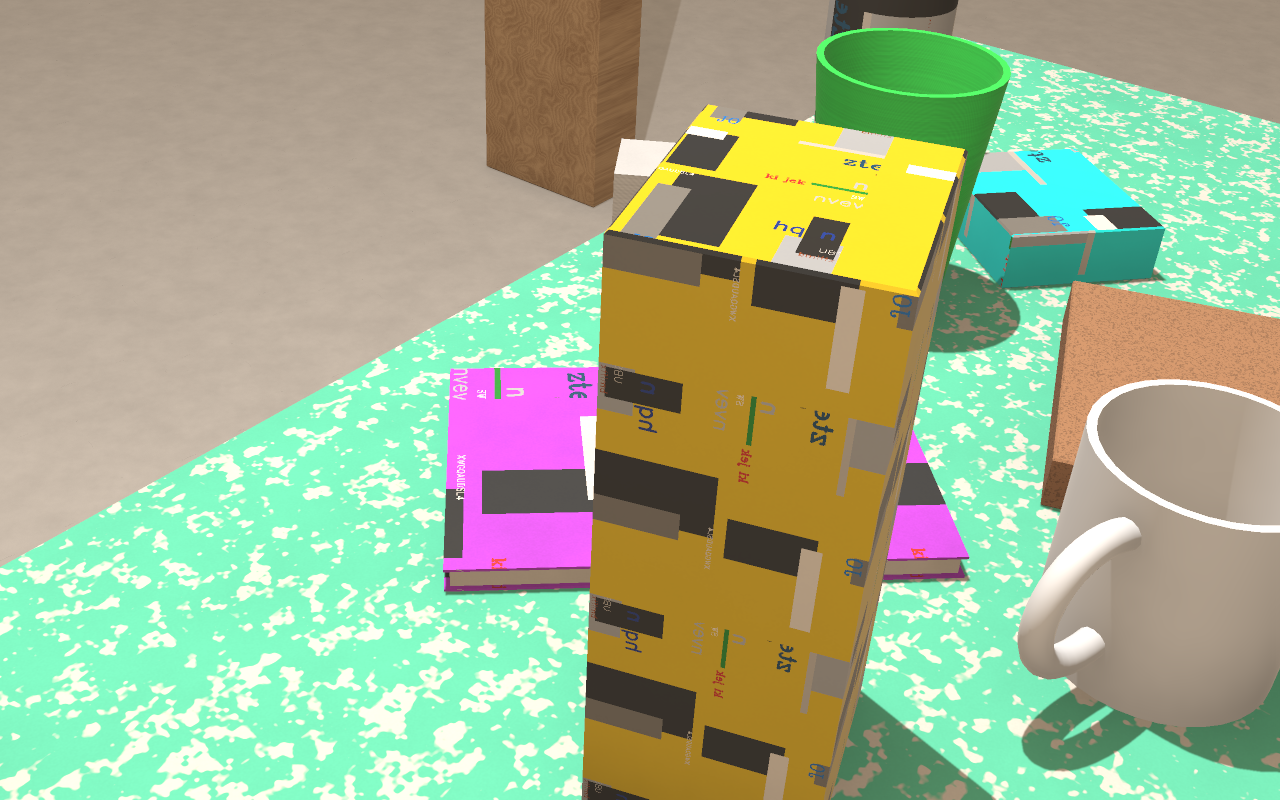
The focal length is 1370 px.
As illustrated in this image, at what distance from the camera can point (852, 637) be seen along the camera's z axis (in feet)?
1.017

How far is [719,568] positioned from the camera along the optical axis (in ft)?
1.023

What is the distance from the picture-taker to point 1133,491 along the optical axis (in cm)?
38.2

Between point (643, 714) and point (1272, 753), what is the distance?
0.197 m

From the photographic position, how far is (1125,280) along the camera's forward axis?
64.5 centimetres

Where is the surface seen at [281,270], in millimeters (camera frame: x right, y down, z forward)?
(-626, -226, 2386)

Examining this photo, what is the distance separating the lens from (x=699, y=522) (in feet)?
1.006

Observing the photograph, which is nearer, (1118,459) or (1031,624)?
(1031,624)

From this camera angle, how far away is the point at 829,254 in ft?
0.888

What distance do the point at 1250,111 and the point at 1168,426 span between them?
3.159m

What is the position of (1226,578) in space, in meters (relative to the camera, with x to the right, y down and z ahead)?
(0.163, 0.049, 0.379)

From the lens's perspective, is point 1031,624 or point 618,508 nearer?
point 618,508

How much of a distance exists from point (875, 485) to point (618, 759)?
11.8 cm

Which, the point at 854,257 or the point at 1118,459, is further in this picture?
the point at 1118,459

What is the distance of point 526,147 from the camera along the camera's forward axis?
268.3cm

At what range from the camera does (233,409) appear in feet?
6.678

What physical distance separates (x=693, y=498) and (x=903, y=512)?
19.1cm

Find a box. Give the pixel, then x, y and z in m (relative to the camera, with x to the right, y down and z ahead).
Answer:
[753, 448], at (0.024, 0.010, 0.291)
